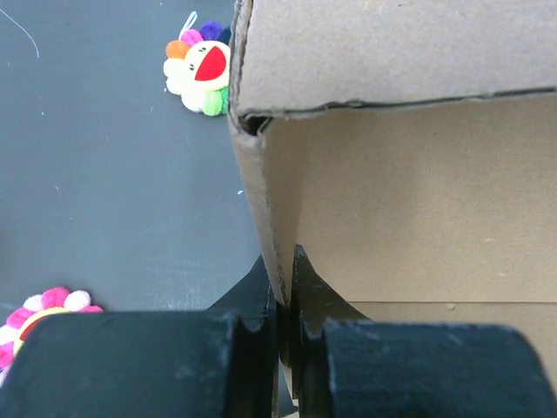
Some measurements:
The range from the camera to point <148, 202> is 246 millimeters.
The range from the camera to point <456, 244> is 181 millimeters.
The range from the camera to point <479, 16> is 61 millimeters.
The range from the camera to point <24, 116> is 276 millimeters.
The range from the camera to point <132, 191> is 249 millimeters.
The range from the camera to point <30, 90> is 281 millimeters.
